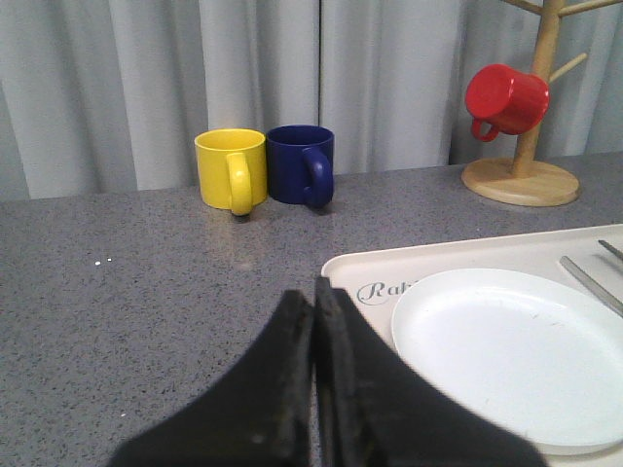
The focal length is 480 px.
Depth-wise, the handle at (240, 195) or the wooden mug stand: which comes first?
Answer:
handle
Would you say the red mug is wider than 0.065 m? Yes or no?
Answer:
Yes.
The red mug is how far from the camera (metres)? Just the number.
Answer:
0.533
